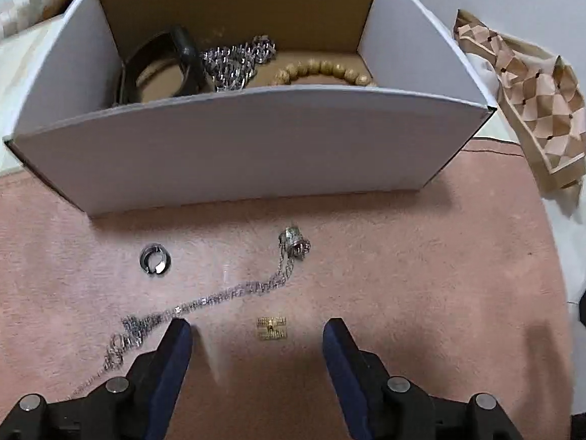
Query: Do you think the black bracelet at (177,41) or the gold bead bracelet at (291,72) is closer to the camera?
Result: The black bracelet.
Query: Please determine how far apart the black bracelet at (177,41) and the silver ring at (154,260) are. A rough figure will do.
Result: 5 inches.
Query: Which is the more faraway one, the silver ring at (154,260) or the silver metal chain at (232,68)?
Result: The silver metal chain.
